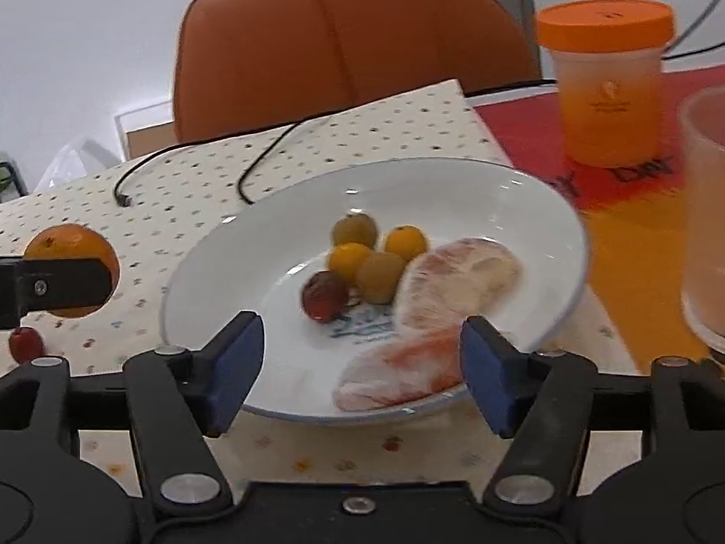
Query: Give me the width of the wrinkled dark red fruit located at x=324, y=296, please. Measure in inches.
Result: Around 0.9 inches across.
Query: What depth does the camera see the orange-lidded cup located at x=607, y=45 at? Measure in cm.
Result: Maybe 33.2 centimetres.
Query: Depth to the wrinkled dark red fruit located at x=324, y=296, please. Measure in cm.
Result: 27.6 centimetres, roughly.
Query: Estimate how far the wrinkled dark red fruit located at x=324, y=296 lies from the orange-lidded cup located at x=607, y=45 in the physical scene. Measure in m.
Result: About 0.234 metres, straight-line.
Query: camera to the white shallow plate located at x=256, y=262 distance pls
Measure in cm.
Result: Approximately 32.2 centimetres.
